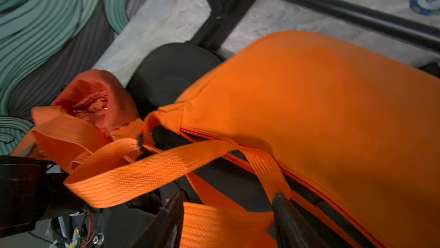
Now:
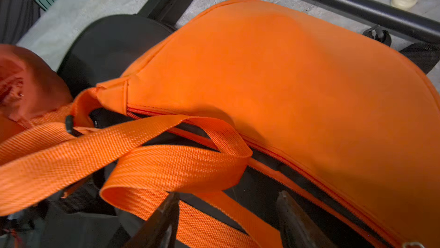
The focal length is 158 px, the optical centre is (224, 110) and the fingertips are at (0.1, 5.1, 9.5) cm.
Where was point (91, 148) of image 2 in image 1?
[156, 167]
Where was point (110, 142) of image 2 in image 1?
[170, 164]
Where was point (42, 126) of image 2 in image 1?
[120, 140]
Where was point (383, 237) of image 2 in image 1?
out of view
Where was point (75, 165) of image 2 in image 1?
[145, 180]
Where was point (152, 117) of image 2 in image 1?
[202, 143]
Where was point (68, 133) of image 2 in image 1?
[139, 148]
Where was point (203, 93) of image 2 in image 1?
[247, 122]
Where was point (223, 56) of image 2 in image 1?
[266, 90]
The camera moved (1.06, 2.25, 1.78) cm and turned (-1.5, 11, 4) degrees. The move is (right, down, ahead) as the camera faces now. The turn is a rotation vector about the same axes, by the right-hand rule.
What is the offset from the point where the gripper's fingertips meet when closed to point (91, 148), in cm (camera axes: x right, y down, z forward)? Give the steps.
Same point in image 1: (156, 167)
Lens distortion: small
Corrected for the turn = (156, 167) rotated by (1.5, -11, -4) degrees = (122, 174)
Shift in x = 122 − 91 = 31 px
Pixels from centre = 122 − 224 = -102 px
Depth = (focal length × move right − pixels from centre × move ahead) ÷ shift = (158 × 1.06 − (-102) × 1.78) ÷ 31 = (167.48 − (-181.56)) ÷ 31 = 349.04 ÷ 31 = 11.3 cm
Right of the camera ≈ -9.6 cm
Down from the camera ≈ 2.5 cm
Offset = (right, down, depth) − fingertips = (-9.6, 2.5, 11.3) − (0.1, 5.1, 9.5) = (-9.7, -2.6, 1.8) cm
Would the fingertips close on that exact spot? no
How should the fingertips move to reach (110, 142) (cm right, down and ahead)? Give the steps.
Same point in image 1: (170, 164)
Lens distortion: small
Corrected for the turn = (170, 164) rotated by (1.5, -11, -4) degrees = (138, 169)
Shift in x = 138 − 110 = 28 px
Pixels from centre = 138 − 224 = -86 px
Depth = (focal length × move right − pixels from centre × move ahead) ÷ shift = (158 × 1.06 − (-86) × 1.78) ÷ 28 = (167.48 − (-153.08)) ÷ 28 = 320.56 ÷ 28 = 11.4 cm
Right of the camera = (x − centre x) × depth ÷ focal length = (110 − 224) × 11.4 ÷ 158 = -8.2 cm
Down from the camera = (y − centre y) × depth ÷ focal length = (142 − 110) × 11.4 ÷ 158 = 2.3 cm
Offset = (right, down, depth) − fingertips = (-8.2, 2.3, 11.4) − (0.1, 5.1, 9.5) = (-8.3, -2.8, 1.9) cm
Would the fingertips close on that exact spot? no
